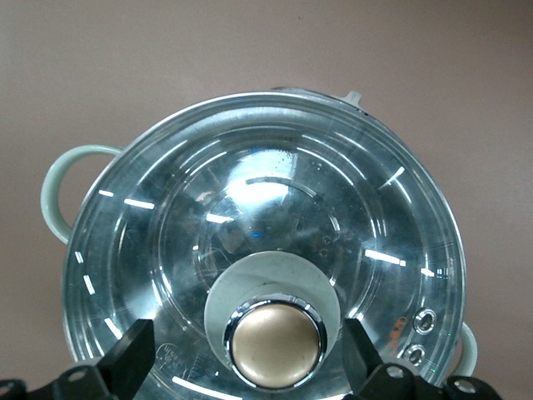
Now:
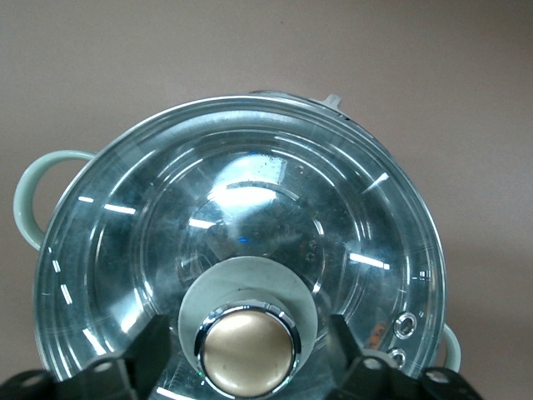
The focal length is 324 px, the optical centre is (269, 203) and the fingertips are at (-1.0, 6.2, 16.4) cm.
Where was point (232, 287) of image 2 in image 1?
[258, 281]
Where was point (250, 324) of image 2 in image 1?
[278, 318]
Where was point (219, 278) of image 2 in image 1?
[245, 273]
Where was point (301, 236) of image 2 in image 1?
[316, 231]
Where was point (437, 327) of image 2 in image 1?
[455, 324]
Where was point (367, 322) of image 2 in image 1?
[386, 317]
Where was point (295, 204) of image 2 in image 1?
[311, 200]
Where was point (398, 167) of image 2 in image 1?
[419, 163]
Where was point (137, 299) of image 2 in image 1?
[155, 291]
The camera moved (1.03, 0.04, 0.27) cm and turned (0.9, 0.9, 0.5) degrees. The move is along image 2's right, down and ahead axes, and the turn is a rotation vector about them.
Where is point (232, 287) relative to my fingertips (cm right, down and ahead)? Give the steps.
Same point in image 1: (258, 281)
Lens distortion: small
Without the rotation = (258, 281) rotated by (-0.9, -0.9, -0.5) degrees = (254, 287)
Parallax in x = 254 − 232 = 22 px
Pixels from centre = 254 − 269 = -15 px
Depth = (focal length × move right − pixels from centre × move ahead) / parallax = (324 × 1.03 − (-15) × 0.27) / 22 = (333.72 − (-4.05)) / 22 = 337.77 / 22 = 15.4 cm
Right of the camera = (x − centre x) × depth / focal length = (232 − 269) × 15.4 / 324 = -1.8 cm
Down from the camera = (y − centre y) × depth / focal length = (287 − 203) × 15.4 / 324 = 4.0 cm
From the fingertips = (right, down, depth) − fingertips = (-1.8, 4.0, 15.4) − (-1.0, 6.2, 16.4) = (-0.8, -2.2, -1.0) cm
Would the fingertips close on that exact spot? no
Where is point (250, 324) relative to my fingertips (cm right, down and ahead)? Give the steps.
Same point in image 1: (278, 318)
Lens distortion: small
Without the rotation = (278, 318) rotated by (-0.9, -0.9, -0.5) degrees = (274, 324)
Parallax in x = 274 − 250 = 24 px
Pixels from centre = 274 − 269 = 5 px
Depth = (focal length × move right − pixels from centre × move ahead) / parallax = (324 × 1.03 − 5 × 0.27) / 24 = (333.72 − 1.35) / 24 = 332.37 / 24 = 13.8 cm
Right of the camera = (x − centre x) × depth / focal length = (250 − 269) × 13.8 / 324 = -0.8 cm
Down from the camera = (y − centre y) × depth / focal length = (324 − 203) × 13.8 / 324 = 5.2 cm
From the fingertips = (right, down, depth) − fingertips = (-0.8, 5.2, 13.8) − (-1.0, 6.2, 16.4) = (0.2, -1.0, -2.6) cm
Would the fingertips close on that exact spot? maybe
